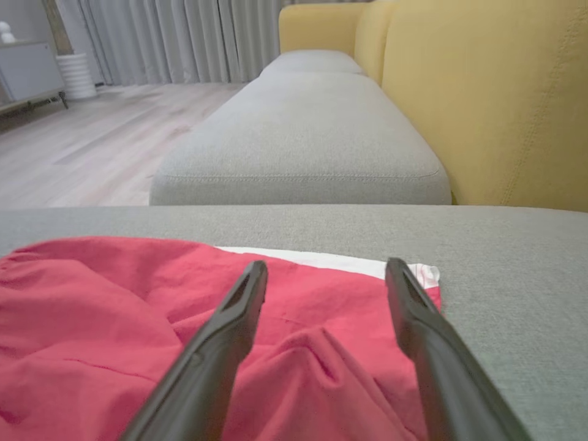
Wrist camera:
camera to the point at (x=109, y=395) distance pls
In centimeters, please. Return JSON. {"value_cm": 12.6}
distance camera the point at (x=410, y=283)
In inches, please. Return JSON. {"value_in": 3.5}
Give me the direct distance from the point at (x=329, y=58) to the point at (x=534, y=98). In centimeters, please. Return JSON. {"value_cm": 169.7}
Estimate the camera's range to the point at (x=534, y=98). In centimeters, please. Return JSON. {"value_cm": 38.7}
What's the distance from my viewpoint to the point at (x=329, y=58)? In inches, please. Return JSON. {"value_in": 73.9}
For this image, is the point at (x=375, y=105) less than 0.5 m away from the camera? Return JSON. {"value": false}
